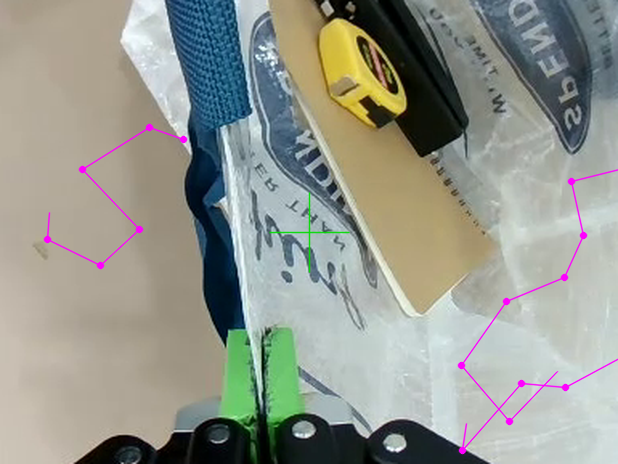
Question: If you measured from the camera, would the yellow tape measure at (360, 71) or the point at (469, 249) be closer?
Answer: The yellow tape measure at (360, 71).

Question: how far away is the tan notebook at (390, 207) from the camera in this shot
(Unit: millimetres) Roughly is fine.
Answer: 280 millimeters.

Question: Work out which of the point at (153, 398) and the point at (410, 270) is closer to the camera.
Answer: The point at (410, 270).

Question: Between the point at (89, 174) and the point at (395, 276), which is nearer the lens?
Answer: The point at (395, 276).

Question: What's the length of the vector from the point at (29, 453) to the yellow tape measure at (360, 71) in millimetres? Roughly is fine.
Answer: 311 millimeters.

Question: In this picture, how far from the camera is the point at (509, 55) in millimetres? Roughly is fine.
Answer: 302 millimeters.

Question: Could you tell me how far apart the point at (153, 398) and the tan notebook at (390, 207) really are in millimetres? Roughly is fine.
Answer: 193 millimeters.

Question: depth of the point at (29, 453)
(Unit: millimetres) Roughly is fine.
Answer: 331 millimeters.

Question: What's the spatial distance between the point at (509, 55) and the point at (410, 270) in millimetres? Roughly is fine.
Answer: 138 millimeters.

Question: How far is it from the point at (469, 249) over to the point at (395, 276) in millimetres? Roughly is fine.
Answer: 96 millimeters.

